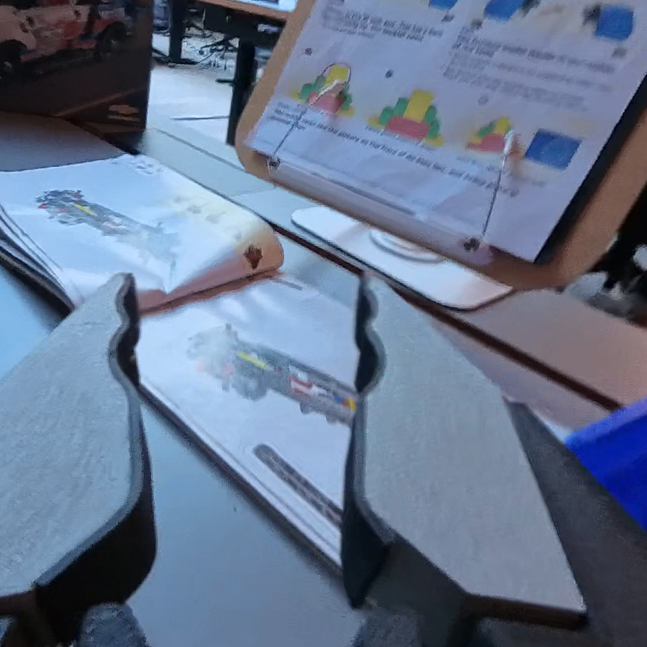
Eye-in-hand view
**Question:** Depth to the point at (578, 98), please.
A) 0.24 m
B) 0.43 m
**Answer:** B

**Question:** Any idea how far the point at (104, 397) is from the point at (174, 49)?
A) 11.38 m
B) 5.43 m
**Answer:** B

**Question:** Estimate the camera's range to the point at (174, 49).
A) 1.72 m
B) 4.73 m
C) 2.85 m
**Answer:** B

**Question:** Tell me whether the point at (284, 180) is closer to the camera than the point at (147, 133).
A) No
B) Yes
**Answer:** B

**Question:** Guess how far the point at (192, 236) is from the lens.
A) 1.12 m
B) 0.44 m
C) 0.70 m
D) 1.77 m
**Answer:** B

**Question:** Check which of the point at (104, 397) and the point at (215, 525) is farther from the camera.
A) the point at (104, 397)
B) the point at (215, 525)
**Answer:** B

